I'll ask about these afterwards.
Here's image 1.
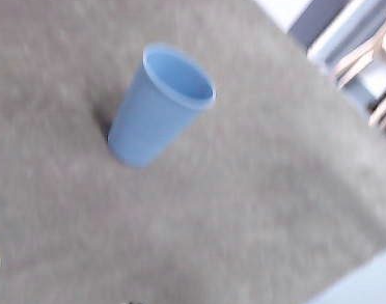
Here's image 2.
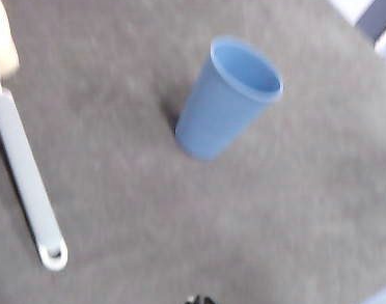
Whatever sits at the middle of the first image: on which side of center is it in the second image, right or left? right
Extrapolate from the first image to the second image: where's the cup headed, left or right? right
